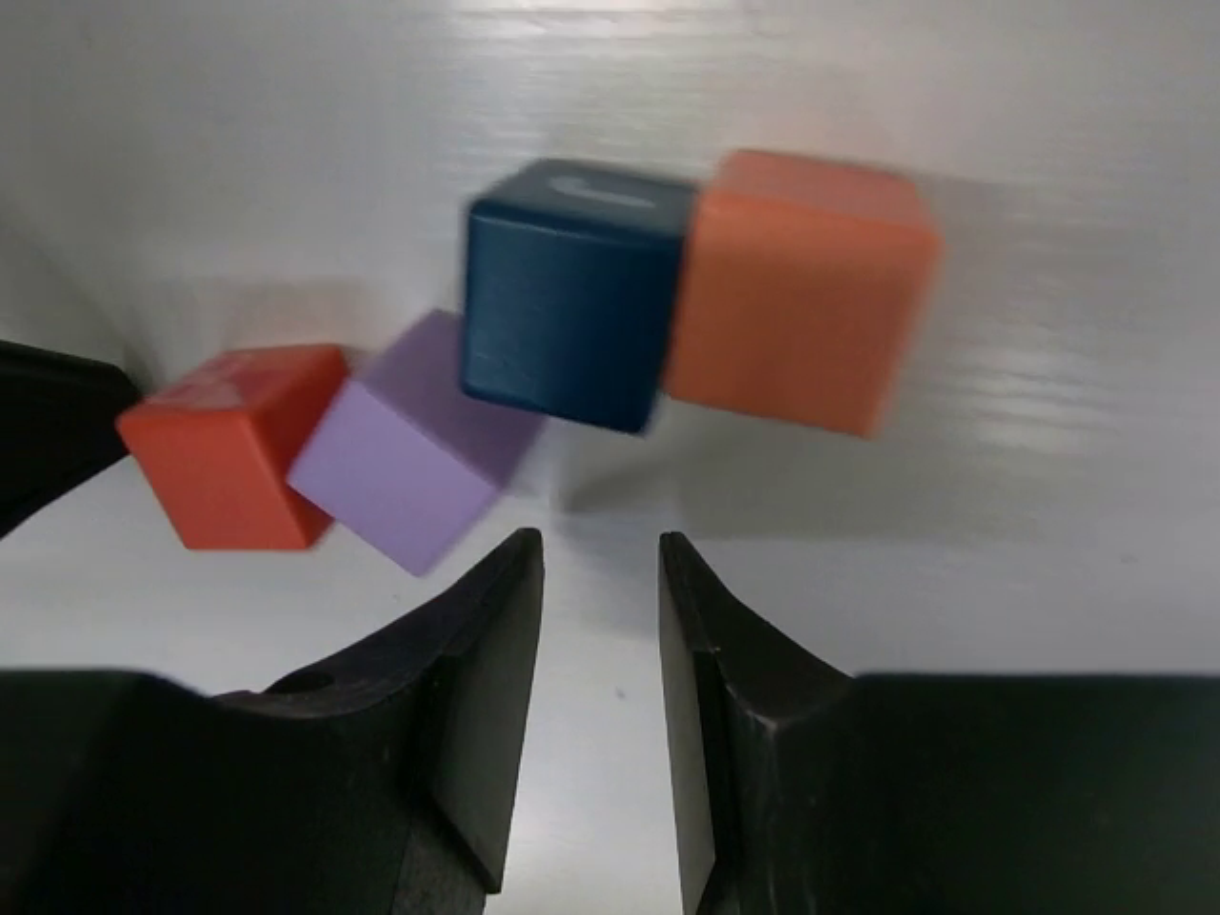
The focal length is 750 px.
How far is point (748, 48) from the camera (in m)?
0.106
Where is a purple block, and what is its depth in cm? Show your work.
Pixel: (410, 458)
Edge pixels: (350, 381), (497, 499)
Apparent size = sqrt((497 - 350)^2 + (499 - 381)^2) = 189 px
Actual size ≈ 2.9 cm
Distance = focal length * actual size / apparent size = 750 * 2.9 / 189 = 11.5 cm
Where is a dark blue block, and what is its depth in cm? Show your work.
Pixel: (572, 296)
Edge pixels: (466, 271), (674, 309)
Apparent size = sqrt((674 - 466)^2 + (309 - 271)^2) = 211 px
Actual size ≈ 2.9 cm
Distance = focal length * actual size / apparent size = 750 * 2.9 / 211 = 10.3 cm
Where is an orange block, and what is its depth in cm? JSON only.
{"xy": [801, 286], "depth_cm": 9.3}
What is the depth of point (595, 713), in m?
0.191
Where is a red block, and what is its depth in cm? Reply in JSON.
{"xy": [229, 443], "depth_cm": 12.7}
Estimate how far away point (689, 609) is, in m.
0.099
